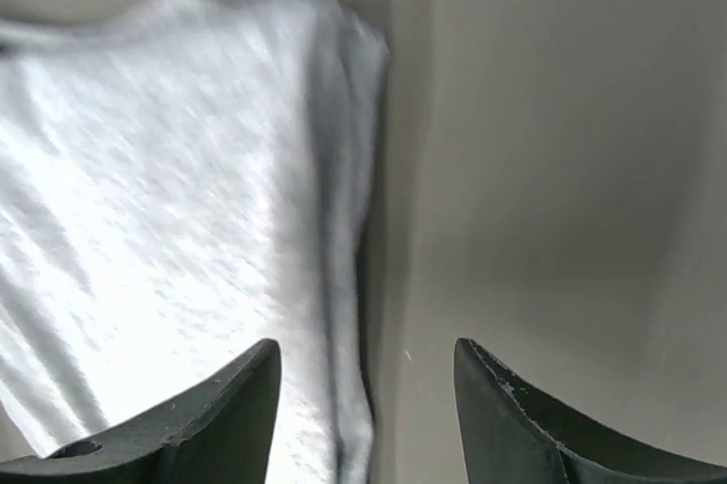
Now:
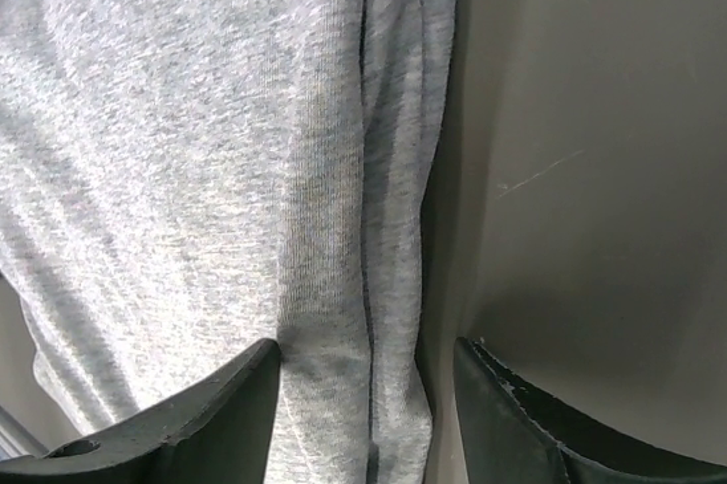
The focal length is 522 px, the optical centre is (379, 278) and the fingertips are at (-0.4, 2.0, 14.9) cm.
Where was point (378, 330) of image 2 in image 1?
[336, 349]
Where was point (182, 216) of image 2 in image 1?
[158, 260]
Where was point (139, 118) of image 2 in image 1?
[118, 181]
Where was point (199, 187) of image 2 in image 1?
[175, 236]
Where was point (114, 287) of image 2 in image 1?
[89, 319]
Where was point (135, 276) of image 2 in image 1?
[111, 310]
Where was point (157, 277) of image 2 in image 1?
[132, 310]
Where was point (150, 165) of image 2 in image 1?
[129, 216]
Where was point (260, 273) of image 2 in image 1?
[231, 309]
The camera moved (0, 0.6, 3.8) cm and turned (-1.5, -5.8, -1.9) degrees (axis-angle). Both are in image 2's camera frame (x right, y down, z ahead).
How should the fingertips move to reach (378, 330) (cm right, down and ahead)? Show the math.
In image 1: (336, 349)
Lens distortion: small
Without the rotation = (336, 349) rotated by (1.5, 5.8, 1.9) degrees = (387, 334)
Disparity in x = 387 - 378 = 9 px, too small to triangulate
Depth by eye ≈ 13.9 cm
Right of the camera = (x - centre x) × depth / focal length = (378 - 379) × 13.9 / 522 = 0.0 cm
Down from the camera = (y - centre y) × depth / focal length = (330 - 278) × 13.9 / 522 = 1.4 cm
Offset = (right, down, depth) - fingertips = (0.0, 1.4, 13.9) - (-0.4, 2.0, 14.9) = (0.4, -0.6, -1.0) cm
Between the fingers? maybe
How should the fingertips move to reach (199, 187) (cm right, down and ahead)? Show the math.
In image 1: (175, 236)
Lens distortion: small
Without the rotation = (175, 236) rotated by (1.5, 5.8, 1.9) degrees = (235, 218)
Disparity in x = 235 - 199 = 36 px
Pixels from centre = 235 - 379 = -144 px
Depth = (focal length × move right - pixels from centre × move ahead) / disparity = (522 × 0 - (-144) × 3.8) / 36 = (0 - (-547.2)) / 36 = 547.2 / 36 = 15.2 cm
Right of the camera = (x - centre x) × depth / focal length = (199 - 379) × 15.2 / 522 = -5.2 cm
Down from the camera = (y - centre y) × depth / focal length = (187 - 278) × 15.2 / 522 = -2.6 cm
Offset = (right, down, depth) - fingertips = (-5.2, -2.6, 15.2) - (-0.4, 2.0, 14.9) = (-4.8, -4.6, 0.3) cm
Between the fingers? no
